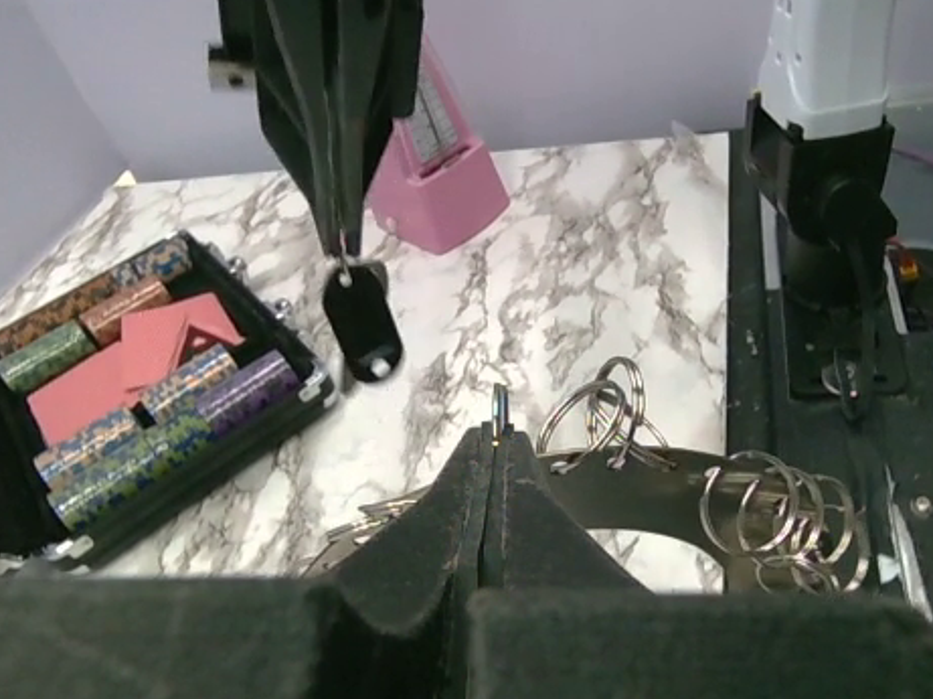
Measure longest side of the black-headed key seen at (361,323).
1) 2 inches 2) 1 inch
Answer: 1)
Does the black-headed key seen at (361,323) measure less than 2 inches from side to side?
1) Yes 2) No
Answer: 1)
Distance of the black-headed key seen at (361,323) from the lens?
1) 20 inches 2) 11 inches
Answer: 2)
